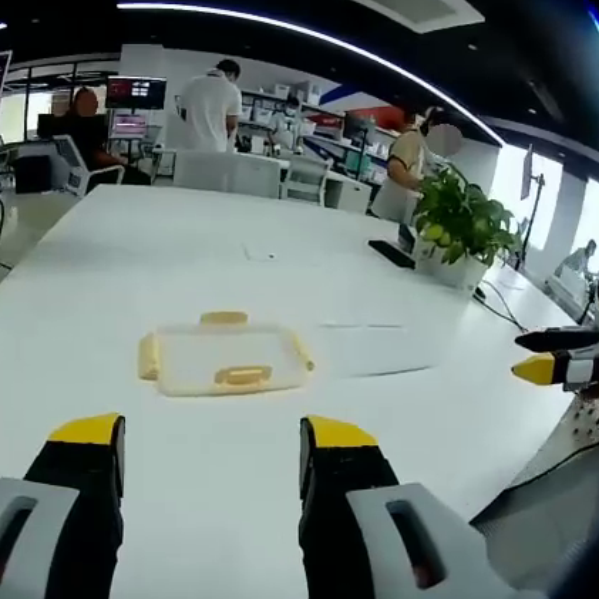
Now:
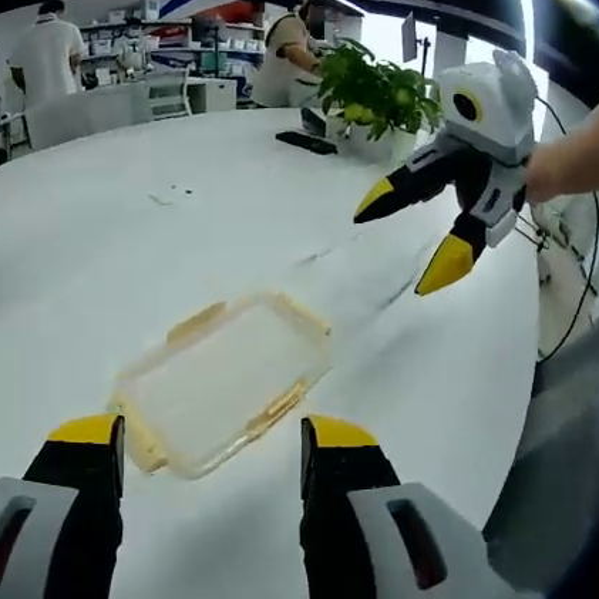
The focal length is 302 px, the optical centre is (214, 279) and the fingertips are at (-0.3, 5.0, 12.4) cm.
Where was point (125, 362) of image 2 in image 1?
[165, 323]
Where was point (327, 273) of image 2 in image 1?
[339, 338]
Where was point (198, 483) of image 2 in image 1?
[171, 399]
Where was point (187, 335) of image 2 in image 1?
[213, 324]
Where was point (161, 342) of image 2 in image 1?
[194, 322]
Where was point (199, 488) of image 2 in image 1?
[166, 401]
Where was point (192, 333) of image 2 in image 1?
[217, 325]
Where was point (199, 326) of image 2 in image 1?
[224, 324]
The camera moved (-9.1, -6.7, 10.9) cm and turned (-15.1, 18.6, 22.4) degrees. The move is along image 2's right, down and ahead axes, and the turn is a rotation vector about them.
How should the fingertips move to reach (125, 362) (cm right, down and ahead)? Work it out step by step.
Match in image 1: (165, 323)
Lens distortion: small
Corrected for the turn = (165, 323) rotated by (15.1, -18.6, -22.4) degrees = (66, 282)
Shift in y = 282 - 362 = -80 px
Pixels from centre = 282 - 279 = 3 px
Depth = (focal length * move down - pixels from centre * move ahead) / shift = (302 * (-6.7) - 3 * 10.9) / (-80) = (-2023.4 - 32.7) / (-80) = -2056.1 / (-80) = 25.7 cm
Right of the camera ~ -8.0 cm
Down from the camera ~ 7.4 cm
Offset = (right, down, depth) - fingertips = (-8.0, 7.4, 25.7) - (-0.3, 5.0, 12.4) = (-7.7, 2.4, 13.3) cm
Between the fingers? no
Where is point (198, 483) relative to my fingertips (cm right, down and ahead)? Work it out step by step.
Match in image 1: (171, 399)
Lens distortion: too large to triangulate
Depth ~ 17.2 cm
Right of the camera ~ -1.1 cm
Down from the camera ~ 13.9 cm
Offset = (right, down, depth) - fingertips = (-1.1, 13.9, 17.2) - (-0.3, 5.0, 12.4) = (-0.8, 8.9, 4.8) cm
Between the fingers? no
